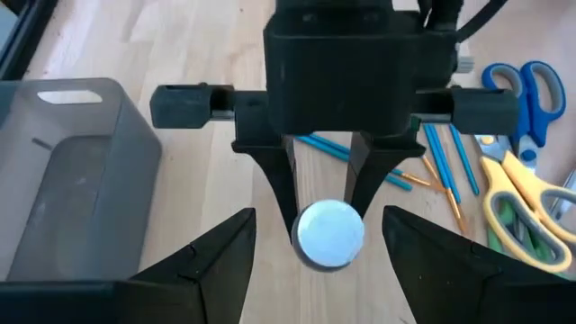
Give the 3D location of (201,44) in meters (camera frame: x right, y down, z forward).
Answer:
(-0.108, -0.146, 0.353)

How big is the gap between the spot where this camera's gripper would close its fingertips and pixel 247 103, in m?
0.073

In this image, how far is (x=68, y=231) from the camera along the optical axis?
0.275 meters

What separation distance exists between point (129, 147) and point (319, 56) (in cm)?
21.1

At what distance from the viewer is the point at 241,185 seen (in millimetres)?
280

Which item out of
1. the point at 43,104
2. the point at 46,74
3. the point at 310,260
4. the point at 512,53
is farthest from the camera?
the point at 46,74

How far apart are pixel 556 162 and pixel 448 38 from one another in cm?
26.8

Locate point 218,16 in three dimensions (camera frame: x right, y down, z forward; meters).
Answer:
(-0.092, -0.188, 0.368)

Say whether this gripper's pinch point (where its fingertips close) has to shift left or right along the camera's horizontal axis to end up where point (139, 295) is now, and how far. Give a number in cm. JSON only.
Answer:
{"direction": "left", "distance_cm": 3.1}

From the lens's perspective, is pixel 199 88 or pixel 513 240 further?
pixel 513 240

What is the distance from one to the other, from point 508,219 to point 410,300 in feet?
0.703

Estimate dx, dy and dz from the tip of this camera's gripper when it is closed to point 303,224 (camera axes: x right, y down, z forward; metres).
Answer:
(-0.005, 0.005, 0.009)

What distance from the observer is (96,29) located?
1.239 feet

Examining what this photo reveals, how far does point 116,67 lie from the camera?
1.150ft

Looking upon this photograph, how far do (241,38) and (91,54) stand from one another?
0.628ft

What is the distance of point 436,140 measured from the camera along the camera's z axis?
0.279 metres

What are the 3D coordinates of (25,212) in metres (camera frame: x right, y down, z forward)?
(-0.258, 0.047, 0.281)

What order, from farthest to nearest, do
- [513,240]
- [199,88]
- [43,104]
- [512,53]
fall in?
[512,53], [43,104], [513,240], [199,88]

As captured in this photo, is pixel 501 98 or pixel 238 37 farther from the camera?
pixel 238 37

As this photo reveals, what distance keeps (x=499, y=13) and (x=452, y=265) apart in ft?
1.301

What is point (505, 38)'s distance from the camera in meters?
0.323

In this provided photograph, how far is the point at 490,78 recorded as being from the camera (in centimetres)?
29.7

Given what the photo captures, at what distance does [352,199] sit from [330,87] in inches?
3.63

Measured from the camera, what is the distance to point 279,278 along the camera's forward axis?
24.6 centimetres

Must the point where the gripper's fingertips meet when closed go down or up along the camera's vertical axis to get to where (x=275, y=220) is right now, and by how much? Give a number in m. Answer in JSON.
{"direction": "down", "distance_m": 0.031}

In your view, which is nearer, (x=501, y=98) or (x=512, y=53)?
(x=501, y=98)

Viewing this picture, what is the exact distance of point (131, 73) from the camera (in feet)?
1.132
